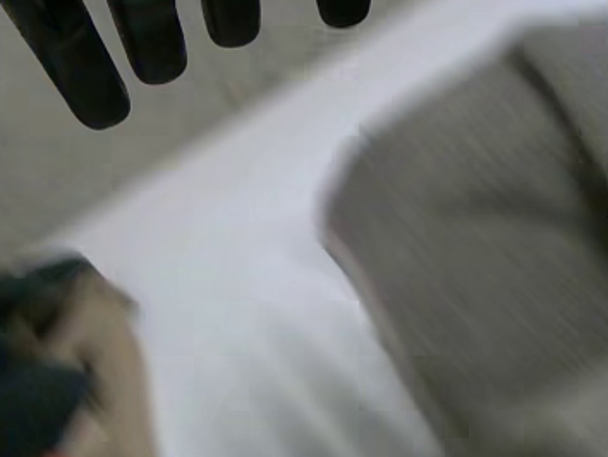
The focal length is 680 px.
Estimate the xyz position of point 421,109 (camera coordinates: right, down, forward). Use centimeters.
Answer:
(6.7, -6.7, 38.2)

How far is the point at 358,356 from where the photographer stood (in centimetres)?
32.4

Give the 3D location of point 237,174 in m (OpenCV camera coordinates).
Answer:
(-0.055, -0.045, 0.585)

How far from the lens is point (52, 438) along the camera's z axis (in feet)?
1.063

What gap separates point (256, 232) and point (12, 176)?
0.292 meters

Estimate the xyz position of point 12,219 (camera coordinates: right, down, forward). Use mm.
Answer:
(-271, -8, 657)

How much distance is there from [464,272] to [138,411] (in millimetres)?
181

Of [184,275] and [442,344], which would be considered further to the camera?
[184,275]

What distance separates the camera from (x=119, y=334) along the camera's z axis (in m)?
0.405

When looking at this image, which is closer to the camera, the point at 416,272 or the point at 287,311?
the point at 416,272

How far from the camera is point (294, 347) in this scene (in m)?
0.350

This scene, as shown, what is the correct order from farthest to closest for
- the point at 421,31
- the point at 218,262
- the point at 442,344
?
the point at 421,31
the point at 218,262
the point at 442,344

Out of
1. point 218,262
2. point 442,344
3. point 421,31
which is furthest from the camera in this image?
point 421,31

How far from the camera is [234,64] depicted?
701 mm

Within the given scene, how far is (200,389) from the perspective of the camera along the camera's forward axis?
0.352m

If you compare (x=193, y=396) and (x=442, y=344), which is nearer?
(x=442, y=344)

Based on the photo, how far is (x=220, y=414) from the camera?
329 mm

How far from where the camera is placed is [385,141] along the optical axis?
0.384 meters

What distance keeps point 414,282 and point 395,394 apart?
0.054 meters

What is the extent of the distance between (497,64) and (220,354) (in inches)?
8.86

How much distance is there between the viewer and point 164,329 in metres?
0.419

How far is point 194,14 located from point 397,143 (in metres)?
0.361

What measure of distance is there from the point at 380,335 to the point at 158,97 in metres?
0.436
